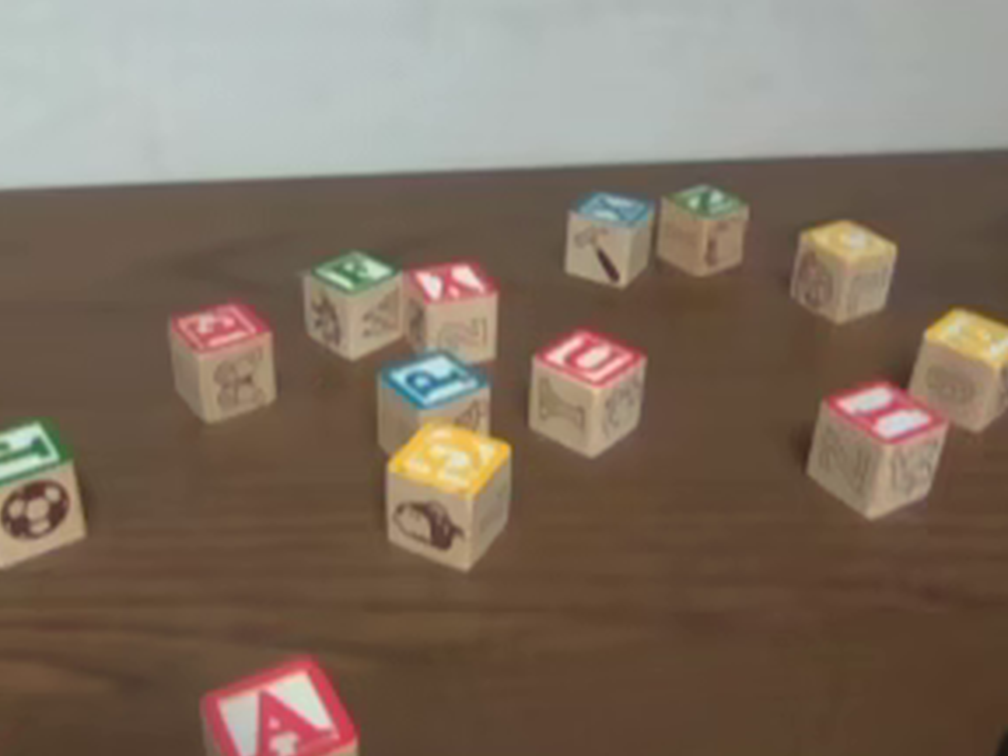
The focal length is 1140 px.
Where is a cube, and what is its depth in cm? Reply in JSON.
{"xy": [15, 467], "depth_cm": 35.0}
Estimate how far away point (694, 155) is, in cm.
65.0
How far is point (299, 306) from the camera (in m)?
0.501
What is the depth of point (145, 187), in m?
0.619
